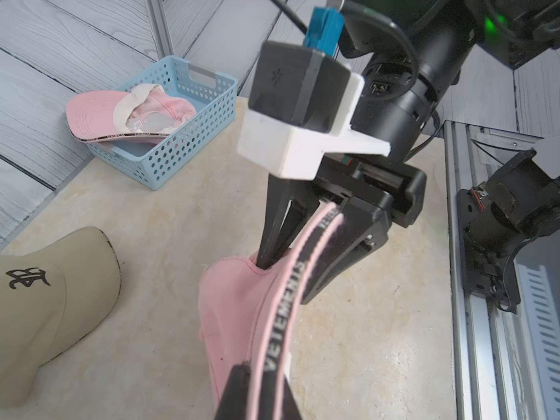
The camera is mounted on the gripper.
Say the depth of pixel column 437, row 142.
627 mm
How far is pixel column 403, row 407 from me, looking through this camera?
327 mm
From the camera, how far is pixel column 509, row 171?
391 mm
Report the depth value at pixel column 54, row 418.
271 mm
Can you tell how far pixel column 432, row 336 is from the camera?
380 mm
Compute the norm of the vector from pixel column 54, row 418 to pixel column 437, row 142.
780 mm
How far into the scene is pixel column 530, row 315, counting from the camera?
410 mm
